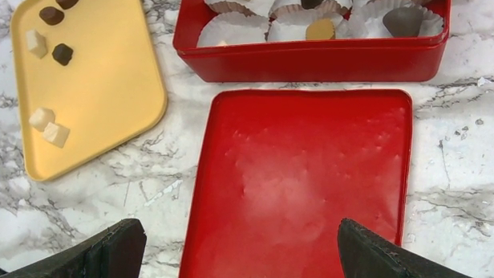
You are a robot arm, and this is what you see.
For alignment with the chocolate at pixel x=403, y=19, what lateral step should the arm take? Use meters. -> 0.143 m right
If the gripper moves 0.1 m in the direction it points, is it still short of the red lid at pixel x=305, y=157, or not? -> yes
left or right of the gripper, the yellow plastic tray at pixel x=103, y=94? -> left
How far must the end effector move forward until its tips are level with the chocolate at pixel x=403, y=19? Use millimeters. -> 232 mm
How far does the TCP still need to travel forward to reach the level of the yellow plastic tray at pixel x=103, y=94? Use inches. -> 11.6 in
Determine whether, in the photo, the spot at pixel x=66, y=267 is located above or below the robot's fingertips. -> below
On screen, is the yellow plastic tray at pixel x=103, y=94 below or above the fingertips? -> above
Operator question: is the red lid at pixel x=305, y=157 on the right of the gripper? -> yes
